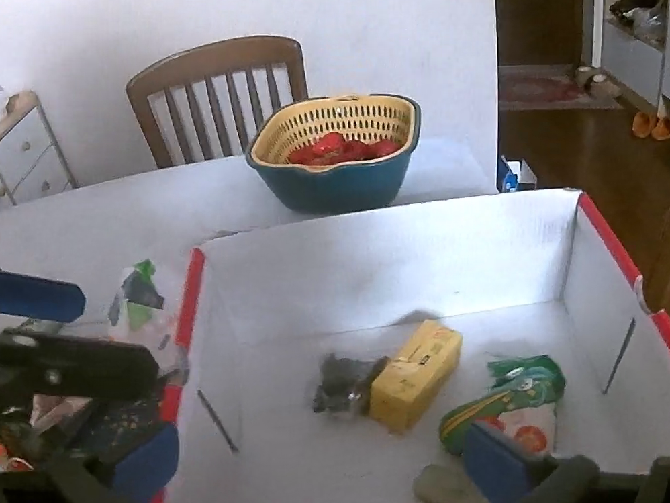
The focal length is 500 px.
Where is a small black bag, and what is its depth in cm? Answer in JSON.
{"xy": [342, 383], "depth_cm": 34.6}
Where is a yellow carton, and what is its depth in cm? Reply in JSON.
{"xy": [415, 383], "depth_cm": 32.4}
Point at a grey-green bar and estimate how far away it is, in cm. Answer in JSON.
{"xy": [446, 487], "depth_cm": 28.8}
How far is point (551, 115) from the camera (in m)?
2.242
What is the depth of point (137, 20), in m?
1.085
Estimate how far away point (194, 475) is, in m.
0.263
